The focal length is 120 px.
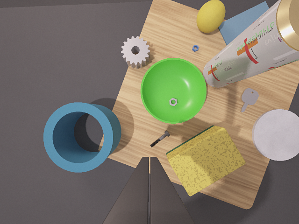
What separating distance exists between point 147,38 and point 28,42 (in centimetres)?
22.6

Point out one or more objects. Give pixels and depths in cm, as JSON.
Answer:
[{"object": "bowl", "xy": [175, 86], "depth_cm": 21.5}, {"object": "bolt", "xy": [160, 138], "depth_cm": 21.1}, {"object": "nut", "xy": [175, 102], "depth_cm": 21.0}, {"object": "gear", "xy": [134, 48], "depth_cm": 20.6}, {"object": "can", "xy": [258, 46], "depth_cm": 10.6}, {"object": "sponge", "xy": [205, 159], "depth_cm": 18.4}]

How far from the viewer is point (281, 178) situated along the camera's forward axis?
0.217 m

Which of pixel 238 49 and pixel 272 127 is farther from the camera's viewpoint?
pixel 272 127

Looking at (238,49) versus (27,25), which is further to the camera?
(27,25)

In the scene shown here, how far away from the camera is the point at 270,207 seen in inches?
8.56

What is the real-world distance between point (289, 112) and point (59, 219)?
0.468 metres

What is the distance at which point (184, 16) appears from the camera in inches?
8.60

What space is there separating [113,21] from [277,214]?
47.0 centimetres

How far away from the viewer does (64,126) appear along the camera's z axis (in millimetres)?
194

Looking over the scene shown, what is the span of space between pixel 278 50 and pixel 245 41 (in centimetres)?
3.1

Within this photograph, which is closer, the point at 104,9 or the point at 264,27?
the point at 264,27

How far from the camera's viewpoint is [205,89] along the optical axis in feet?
0.630

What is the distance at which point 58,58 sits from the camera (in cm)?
22.2

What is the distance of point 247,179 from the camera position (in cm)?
21.7

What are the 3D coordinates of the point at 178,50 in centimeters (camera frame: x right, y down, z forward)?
(5.4, -11.3, 21.9)

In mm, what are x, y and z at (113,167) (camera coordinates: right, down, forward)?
(-67, 104, 221)

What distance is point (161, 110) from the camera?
21.1 cm
